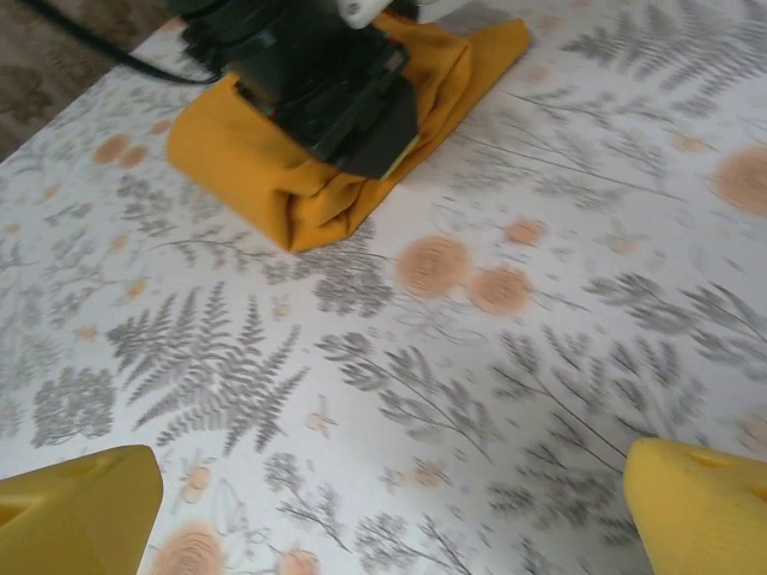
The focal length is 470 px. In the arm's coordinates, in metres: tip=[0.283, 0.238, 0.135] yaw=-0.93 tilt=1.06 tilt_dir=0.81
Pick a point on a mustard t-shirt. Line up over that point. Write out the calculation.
Mustard t-shirt: pixel (241, 157)
Where the gripper would land: (478, 534)
Error right in the image ≈ -0.109 m
Error up in the image ≈ 0.202 m
Image right, in the arm's axes = (cos(yaw), sin(yaw)) = (cos(-0.93), sin(-0.93)) = (0.598, -0.802)
Image up, in the arm's axes = (-sin(yaw), cos(yaw)) = (0.802, 0.598)
Move = error right · image right + error up · image up = -0.109 · (0.598, -0.802) + 0.202 · (0.802, 0.598) = (0.097, 0.208) m
New position = tip + move = (0.283, 0.238) + (0.097, 0.208) = (0.380, 0.446) m
Distance to move = √(0.097² + 0.208²) = 0.230 m
Lined up before moving (within 0.02 m)? 0.230 ≥ 0.02, so no
